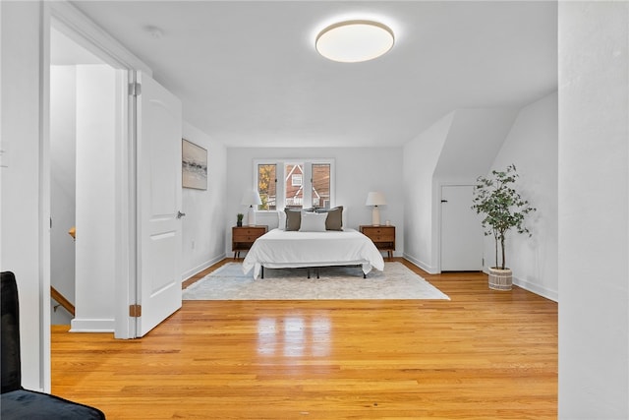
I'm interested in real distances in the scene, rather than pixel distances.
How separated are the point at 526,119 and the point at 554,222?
4.34 feet

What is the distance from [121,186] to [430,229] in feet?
13.5

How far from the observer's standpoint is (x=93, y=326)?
8.62 ft

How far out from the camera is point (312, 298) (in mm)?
3502

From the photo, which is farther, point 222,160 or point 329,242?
point 222,160

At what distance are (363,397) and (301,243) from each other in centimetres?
273

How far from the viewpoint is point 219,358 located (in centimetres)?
214

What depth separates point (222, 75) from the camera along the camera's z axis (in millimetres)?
2883

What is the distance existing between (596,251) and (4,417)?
1.63 metres

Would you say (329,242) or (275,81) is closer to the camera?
(275,81)

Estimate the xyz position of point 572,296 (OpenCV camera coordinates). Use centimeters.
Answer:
(70, 23, 86)

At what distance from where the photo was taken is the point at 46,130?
63.6 inches

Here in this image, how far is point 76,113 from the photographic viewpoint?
2668mm

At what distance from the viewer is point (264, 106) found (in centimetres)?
380

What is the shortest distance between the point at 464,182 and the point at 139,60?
444cm

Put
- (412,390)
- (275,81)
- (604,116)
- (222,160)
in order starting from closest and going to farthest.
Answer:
(604,116) < (412,390) < (275,81) < (222,160)

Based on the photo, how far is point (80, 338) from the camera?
98.0 inches

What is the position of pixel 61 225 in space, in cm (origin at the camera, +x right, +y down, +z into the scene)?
(-228, 14, 285)

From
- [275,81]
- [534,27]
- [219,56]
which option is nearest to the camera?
[534,27]

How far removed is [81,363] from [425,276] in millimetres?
4045

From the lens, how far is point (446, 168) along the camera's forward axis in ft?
15.4

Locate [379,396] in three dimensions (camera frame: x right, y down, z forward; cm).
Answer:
(35, 101, 170)

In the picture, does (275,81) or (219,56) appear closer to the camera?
(219,56)
